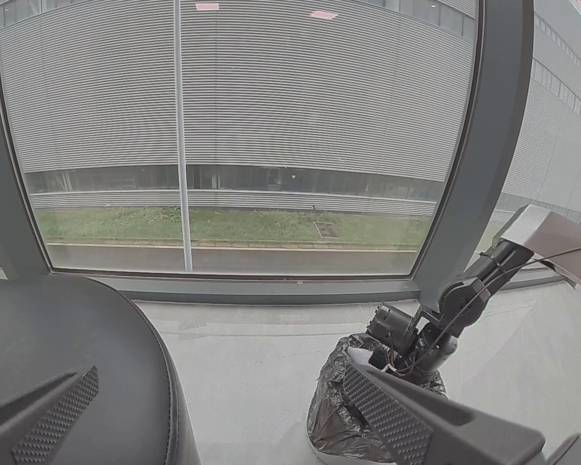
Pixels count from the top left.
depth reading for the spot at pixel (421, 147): 78.8 centimetres
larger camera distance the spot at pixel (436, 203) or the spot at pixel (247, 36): The spot at pixel (436, 203)
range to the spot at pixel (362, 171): 78.7 centimetres
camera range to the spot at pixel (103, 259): 73.4 centimetres
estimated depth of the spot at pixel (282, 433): 50.3 centimetres
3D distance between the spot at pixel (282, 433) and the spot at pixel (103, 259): 77.4 centimetres
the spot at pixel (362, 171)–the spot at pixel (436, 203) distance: 33.7 centimetres
